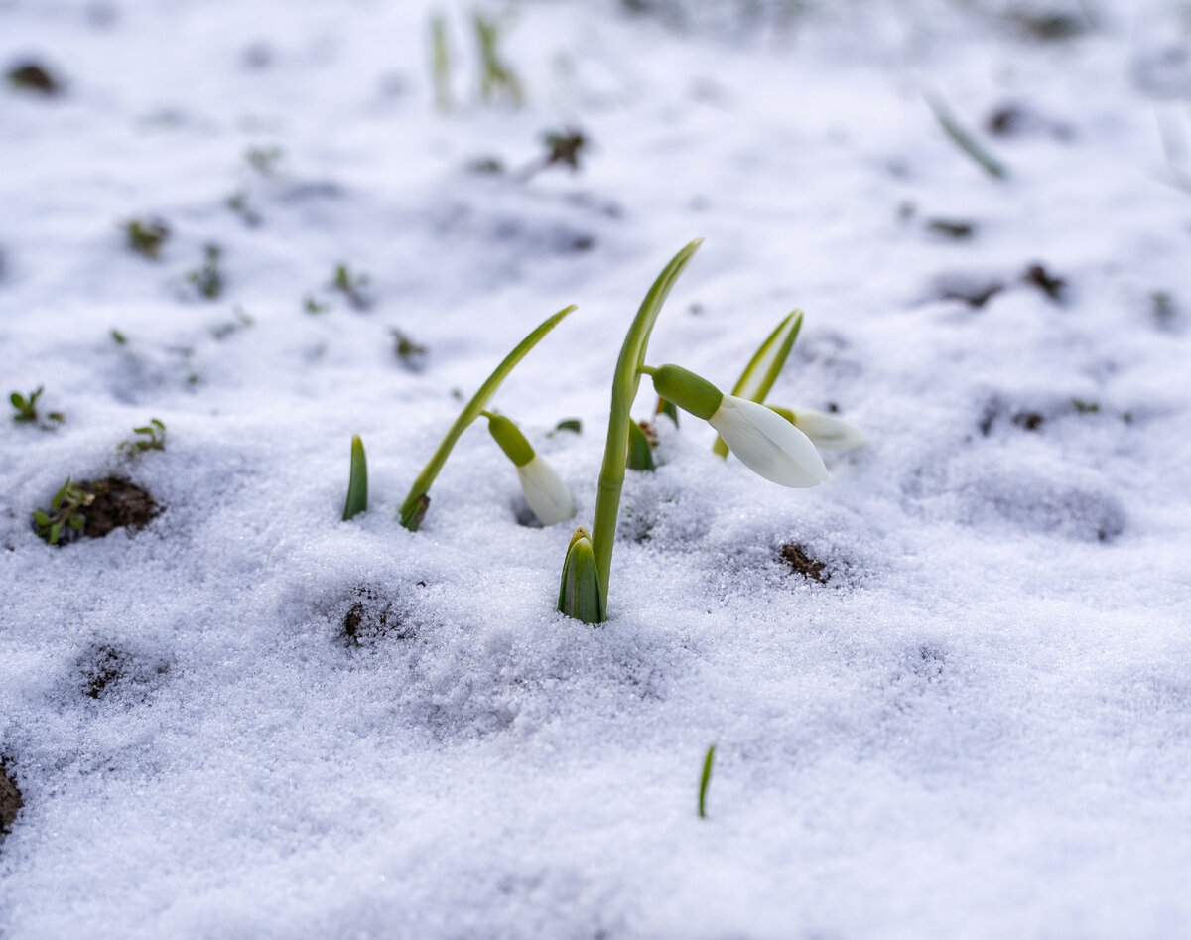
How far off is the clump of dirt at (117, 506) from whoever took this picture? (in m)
0.185 m.
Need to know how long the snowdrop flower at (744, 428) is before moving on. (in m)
0.028 m.
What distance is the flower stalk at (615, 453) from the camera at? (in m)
0.151 m.
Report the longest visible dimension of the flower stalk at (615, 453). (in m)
0.053 m.
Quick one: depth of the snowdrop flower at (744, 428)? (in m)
0.149 m.
